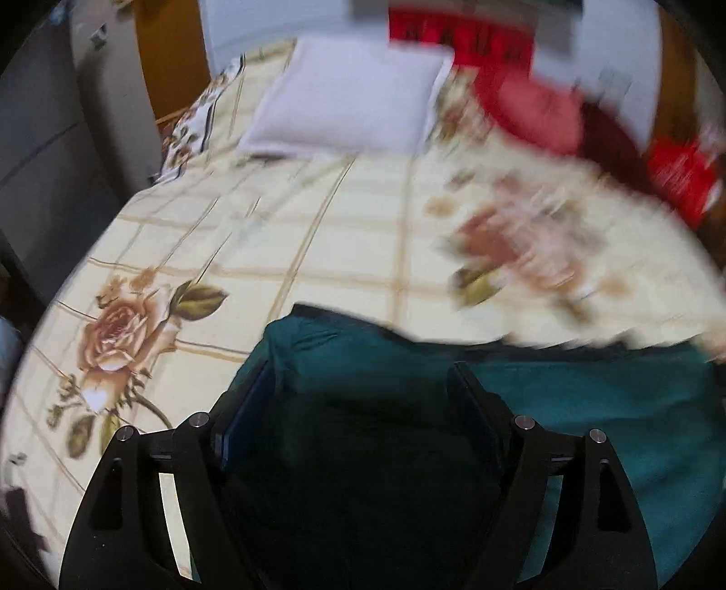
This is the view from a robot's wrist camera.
Ranking point column 478, row 228 and the white pillow at column 350, row 95 by depth, the farther comes out as the white pillow at column 350, row 95.
Ranking point column 196, row 314 and point column 428, row 238 by depth, the farther comes out as point column 428, row 238.
Ranking point column 515, row 227 and point column 257, row 99 by depth, the farther comes out as point column 257, row 99.
Ranking point column 463, row 215 and point column 210, row 370 by depth, the farther comes out as point column 463, row 215.
The direct distance between the white pillow at column 350, row 95 and point column 428, row 238 works out to three hundred eighty-eight millimetres.
